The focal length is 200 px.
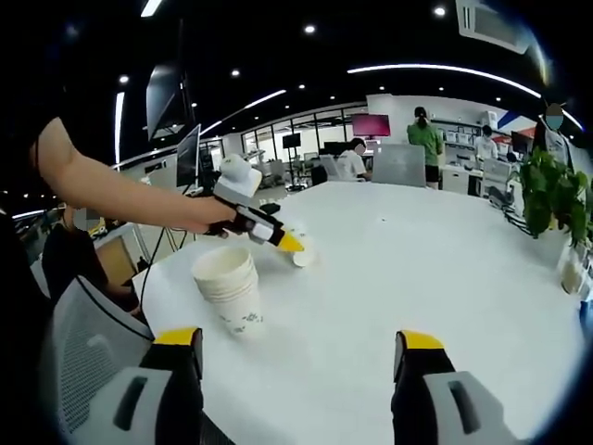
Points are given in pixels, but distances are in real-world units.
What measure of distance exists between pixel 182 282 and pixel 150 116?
85.5 cm

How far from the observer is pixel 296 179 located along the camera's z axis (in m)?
5.266

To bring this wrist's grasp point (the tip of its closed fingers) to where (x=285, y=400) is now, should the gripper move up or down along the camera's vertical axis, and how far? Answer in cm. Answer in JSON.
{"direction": "down", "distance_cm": 11.6}

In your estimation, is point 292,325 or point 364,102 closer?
point 292,325

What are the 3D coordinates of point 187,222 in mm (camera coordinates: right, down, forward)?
(-184, -25, 290)

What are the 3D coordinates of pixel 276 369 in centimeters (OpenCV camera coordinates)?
(-2.5, 15.5, 19.2)

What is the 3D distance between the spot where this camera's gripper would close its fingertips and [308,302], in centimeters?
17.2

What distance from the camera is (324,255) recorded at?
1.371 feet

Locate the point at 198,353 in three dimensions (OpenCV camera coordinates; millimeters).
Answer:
(-52, 61, 79)

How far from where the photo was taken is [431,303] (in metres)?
0.237

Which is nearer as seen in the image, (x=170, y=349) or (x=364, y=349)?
(x=170, y=349)

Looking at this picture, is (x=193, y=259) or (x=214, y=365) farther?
(x=193, y=259)

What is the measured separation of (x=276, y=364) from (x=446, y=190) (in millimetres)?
2929

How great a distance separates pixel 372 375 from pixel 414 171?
4.999 feet

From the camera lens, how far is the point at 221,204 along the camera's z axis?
0.983 ft

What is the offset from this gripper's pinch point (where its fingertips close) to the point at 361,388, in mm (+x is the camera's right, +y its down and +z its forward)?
(57, 105, 25)

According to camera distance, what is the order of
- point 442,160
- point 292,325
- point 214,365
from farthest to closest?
1. point 442,160
2. point 292,325
3. point 214,365

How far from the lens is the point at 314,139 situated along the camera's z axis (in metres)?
5.261

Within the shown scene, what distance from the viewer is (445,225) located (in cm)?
46.5

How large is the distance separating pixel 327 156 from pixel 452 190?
1.824m

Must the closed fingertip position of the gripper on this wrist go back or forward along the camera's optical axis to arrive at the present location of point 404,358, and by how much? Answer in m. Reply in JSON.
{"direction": "back", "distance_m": 0.059}

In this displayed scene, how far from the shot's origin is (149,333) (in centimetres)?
24.3

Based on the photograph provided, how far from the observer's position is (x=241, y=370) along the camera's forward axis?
0.628 feet

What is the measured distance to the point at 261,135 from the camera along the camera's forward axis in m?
5.224

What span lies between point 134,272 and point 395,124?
222.17 inches

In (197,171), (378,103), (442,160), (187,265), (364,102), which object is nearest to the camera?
(187,265)

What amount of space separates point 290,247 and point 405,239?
0.290 metres
